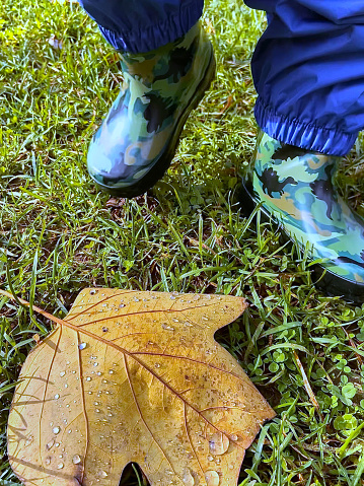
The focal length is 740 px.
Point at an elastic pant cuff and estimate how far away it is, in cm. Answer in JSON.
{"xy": [303, 133], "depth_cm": 64.6}
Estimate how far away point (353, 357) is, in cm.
63.8
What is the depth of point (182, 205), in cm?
72.5
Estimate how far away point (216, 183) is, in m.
0.747
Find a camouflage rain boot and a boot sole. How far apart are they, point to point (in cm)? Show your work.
Camouflage rain boot: pixel (150, 113), depth ≈ 69.8 cm
Boot sole: pixel (171, 146), depth ≈ 72.6 cm
Offset in the image plane ≈ 3.4 cm
Depth offset = 72.6 − 69.8 = 2.8 cm
Straight-line distance = √(offset in the image plane² + depth offset²) = √(3.4² + 2.8²) = 4.4 cm
